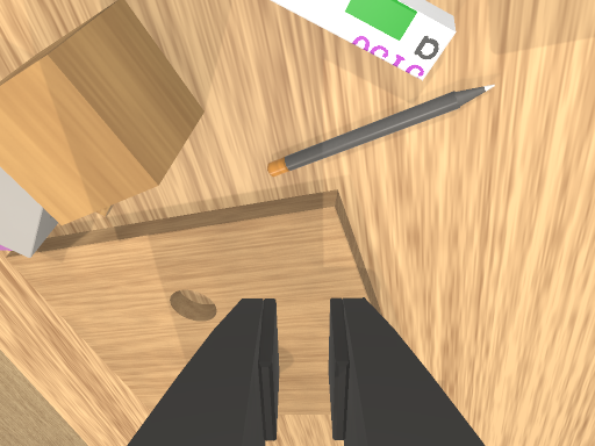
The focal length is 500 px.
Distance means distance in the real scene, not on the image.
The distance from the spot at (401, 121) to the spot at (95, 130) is 117 mm.
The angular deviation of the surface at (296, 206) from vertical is 1 degree.
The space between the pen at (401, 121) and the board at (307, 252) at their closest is 17 mm.
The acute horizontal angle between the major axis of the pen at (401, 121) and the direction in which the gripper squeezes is 29 degrees.
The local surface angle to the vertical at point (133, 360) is 90 degrees.
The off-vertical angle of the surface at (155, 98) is 0 degrees.
